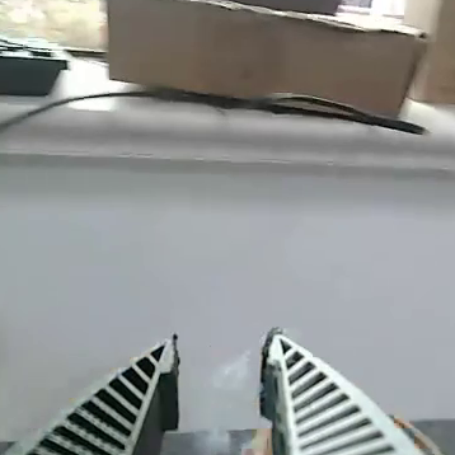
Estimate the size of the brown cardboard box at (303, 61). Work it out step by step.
Real size ≈ 17.7 cm
Edges: (108, 28), (411, 80)
Size in pixels = sqrt((411 - 108)^2 + (80 - 28)^2) = 307 px
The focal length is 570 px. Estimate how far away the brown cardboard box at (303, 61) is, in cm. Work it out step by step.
Depth = focal length * real size / size in pixels = 570 * 17.7 / 307 = 32.9 cm
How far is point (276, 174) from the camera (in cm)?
38.3
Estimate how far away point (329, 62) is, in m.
0.331
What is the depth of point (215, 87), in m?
0.337
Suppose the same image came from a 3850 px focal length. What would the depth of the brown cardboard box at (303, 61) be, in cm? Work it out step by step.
Depth = focal length * real size / size in pixels = 3850 * 17.7 / 307 = 222.0 cm
